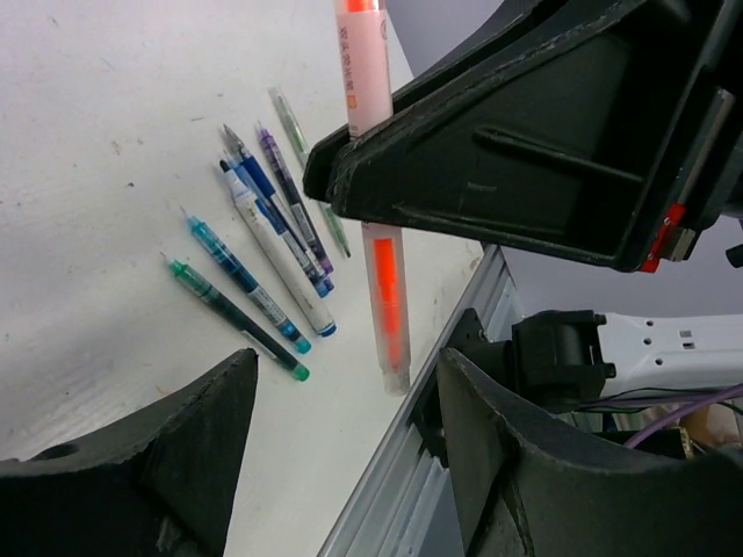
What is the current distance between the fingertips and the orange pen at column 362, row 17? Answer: Approximately 0.10 meters.
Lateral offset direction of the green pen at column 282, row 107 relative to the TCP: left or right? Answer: Left.
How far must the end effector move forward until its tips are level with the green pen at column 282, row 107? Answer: Approximately 0.26 meters.
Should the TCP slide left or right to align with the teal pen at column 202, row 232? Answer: Left.
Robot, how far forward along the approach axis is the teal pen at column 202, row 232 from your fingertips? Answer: Approximately 0.12 meters.
